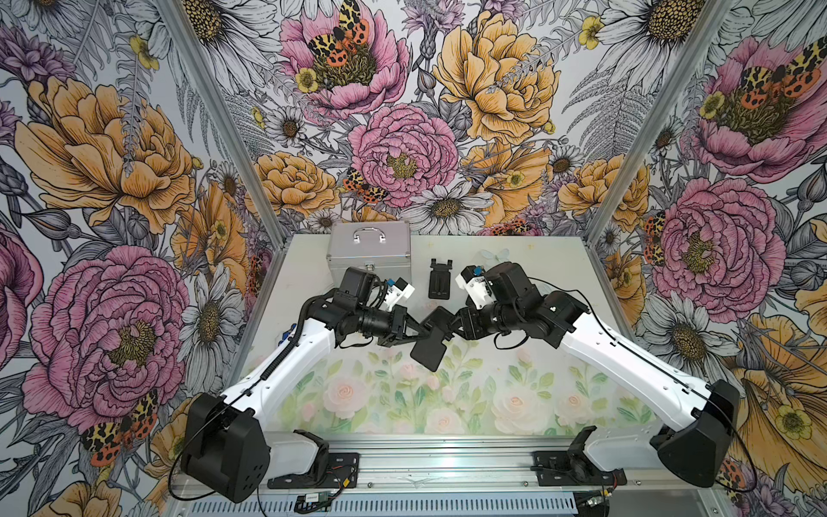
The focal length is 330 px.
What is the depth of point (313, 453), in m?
0.637
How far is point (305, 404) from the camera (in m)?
0.853
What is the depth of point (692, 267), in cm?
81.4
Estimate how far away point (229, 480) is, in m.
0.411
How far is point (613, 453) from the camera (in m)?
0.584
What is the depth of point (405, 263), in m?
0.995
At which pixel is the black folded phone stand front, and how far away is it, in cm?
(439, 278), 102.9 cm
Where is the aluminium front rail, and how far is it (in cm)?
(407, 469), 77.1 cm
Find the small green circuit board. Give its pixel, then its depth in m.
(321, 500), 0.715 m
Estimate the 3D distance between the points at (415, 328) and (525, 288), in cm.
26.5
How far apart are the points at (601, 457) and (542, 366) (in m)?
0.311
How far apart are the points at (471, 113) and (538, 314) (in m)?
0.651
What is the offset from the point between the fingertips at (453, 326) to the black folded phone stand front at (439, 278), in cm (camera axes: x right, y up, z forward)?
-1.6, 9.9, 28.6
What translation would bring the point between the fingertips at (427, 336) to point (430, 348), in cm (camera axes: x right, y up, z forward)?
0.7, -2.8, 0.1
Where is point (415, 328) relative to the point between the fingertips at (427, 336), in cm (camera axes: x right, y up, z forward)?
-2.9, 1.8, -0.7
